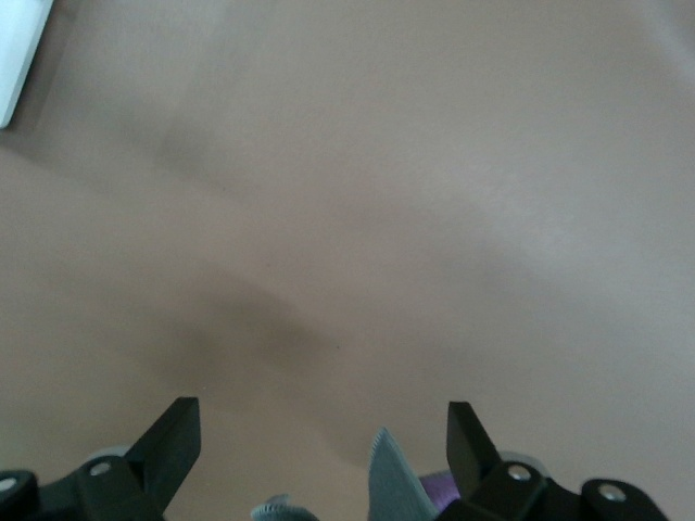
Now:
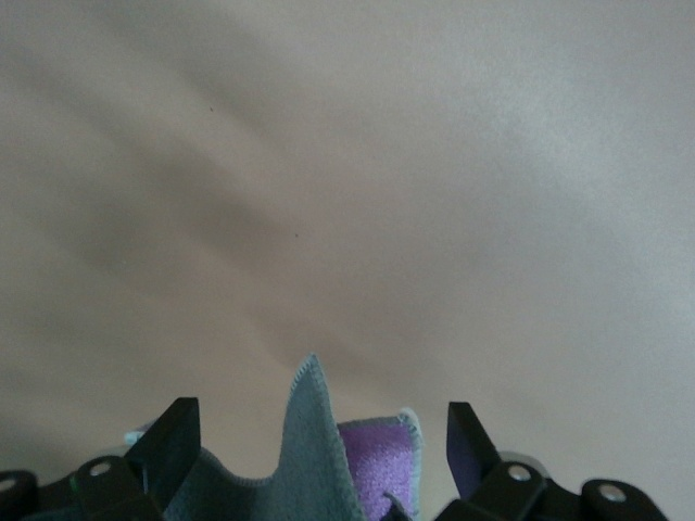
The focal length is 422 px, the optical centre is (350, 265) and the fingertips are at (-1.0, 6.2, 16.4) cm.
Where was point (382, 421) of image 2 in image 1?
[442, 474]
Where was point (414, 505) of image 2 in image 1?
out of view
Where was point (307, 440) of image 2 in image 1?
[391, 487]
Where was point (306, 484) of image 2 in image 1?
[397, 518]
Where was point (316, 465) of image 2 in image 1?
[403, 502]
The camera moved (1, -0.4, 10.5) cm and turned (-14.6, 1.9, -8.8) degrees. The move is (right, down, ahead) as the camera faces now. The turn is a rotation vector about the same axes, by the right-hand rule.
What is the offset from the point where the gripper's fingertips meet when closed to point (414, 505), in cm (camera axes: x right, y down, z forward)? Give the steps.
In image 1: out of view, so can't triangulate
Depth: about 19.4 cm
Right of the camera: about 2.9 cm
Down from the camera: about 11.2 cm
From the fingertips = (right, down, depth) - fingertips = (2.9, 11.2, 19.4) - (-1.0, 6.2, 16.4) = (3.9, 5.0, 3.0) cm
Between the fingers? no
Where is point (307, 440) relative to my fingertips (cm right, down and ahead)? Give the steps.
In image 1: (391, 487)
Lens distortion: small
With the camera's turn undone = (391, 487) rotated by (14.6, -1.9, 8.8) degrees = (350, 366)
Shift in y = 366 - 440 = -74 px
Pixels from centre = 366 - 265 = 101 px
Depth = (focal length * move down - pixels from centre * move ahead) / shift = (422 * (-0.4) - 101 * 10.5) / (-74) = (-168.8 - 1060.5) / (-74) = -1229.3 / (-74) = 16.6 cm
Right of the camera = (x - centre x) * depth / focal length = (307 - 350) * 16.6 / 422 = -1.7 cm
Down from the camera = (y - centre y) * depth / focal length = (440 - 265) * 16.6 / 422 = 6.9 cm
From the fingertips = (right, down, depth) - fingertips = (-1.7, 6.9, 16.6) - (-1.0, 6.2, 16.4) = (-0.7, 0.7, 0.2) cm
Between the fingers? yes
